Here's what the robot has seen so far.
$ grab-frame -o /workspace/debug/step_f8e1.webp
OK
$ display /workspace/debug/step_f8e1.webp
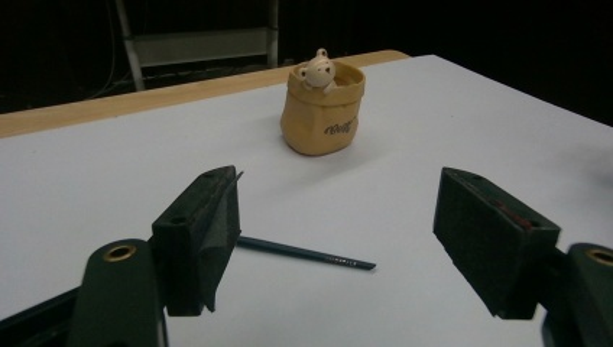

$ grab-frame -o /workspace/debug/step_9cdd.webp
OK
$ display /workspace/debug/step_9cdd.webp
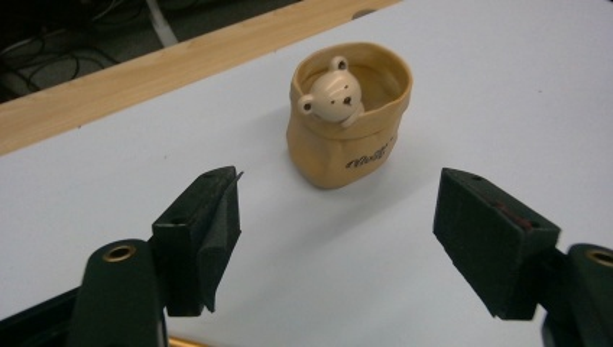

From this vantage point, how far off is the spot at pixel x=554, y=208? roughly 237 millimeters
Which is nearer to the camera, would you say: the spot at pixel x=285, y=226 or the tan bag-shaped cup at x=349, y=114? the tan bag-shaped cup at x=349, y=114
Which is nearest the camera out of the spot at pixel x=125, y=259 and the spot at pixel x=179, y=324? the spot at pixel x=125, y=259
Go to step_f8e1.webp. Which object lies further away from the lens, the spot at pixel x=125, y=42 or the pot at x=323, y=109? the spot at pixel x=125, y=42
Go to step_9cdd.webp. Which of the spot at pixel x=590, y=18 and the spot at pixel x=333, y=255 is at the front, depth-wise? the spot at pixel x=333, y=255
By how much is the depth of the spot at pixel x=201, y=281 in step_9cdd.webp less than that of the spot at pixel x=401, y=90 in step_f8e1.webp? 424 millimeters
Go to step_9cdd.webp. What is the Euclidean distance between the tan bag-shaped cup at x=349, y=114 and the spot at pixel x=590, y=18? roughly 389 millimeters
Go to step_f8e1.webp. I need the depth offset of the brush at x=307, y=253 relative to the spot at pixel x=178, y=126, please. roughly -123 millimeters
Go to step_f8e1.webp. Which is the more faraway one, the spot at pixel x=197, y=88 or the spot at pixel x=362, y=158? the spot at pixel x=197, y=88
